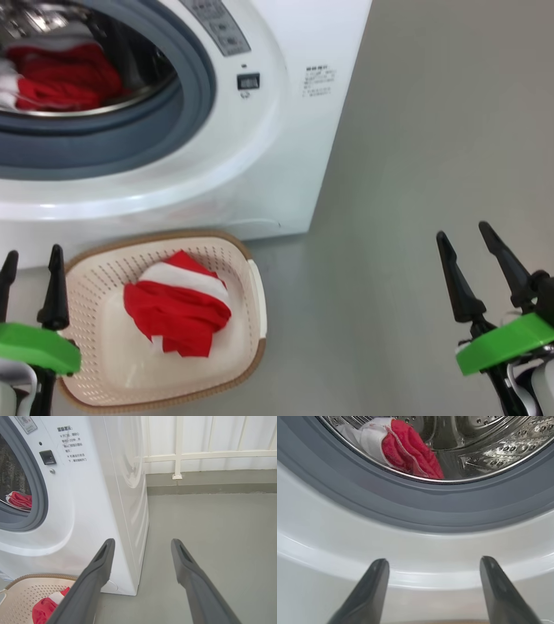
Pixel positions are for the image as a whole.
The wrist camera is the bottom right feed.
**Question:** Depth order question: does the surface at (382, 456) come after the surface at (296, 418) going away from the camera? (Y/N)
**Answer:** Y

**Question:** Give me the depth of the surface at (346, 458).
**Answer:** around 22.4 centimeters

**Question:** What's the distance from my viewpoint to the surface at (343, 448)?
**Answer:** around 23.2 centimeters

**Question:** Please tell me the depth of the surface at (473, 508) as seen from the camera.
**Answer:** around 22.2 centimeters

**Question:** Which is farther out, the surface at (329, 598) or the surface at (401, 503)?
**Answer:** the surface at (329, 598)

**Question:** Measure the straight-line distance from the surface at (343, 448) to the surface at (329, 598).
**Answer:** around 18.0 centimeters

